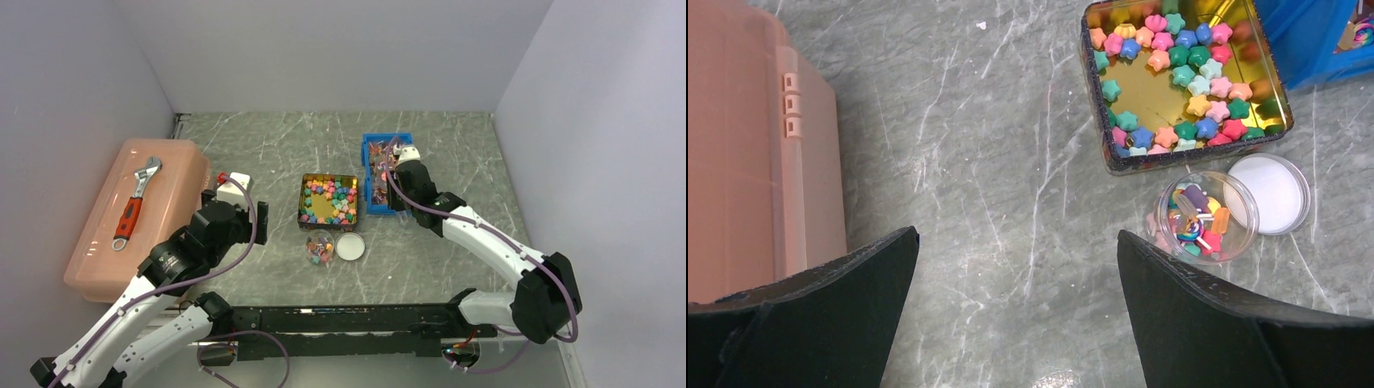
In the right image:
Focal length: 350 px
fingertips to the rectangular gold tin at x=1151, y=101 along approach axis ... 242 millimetres
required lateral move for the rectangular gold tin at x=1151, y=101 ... right
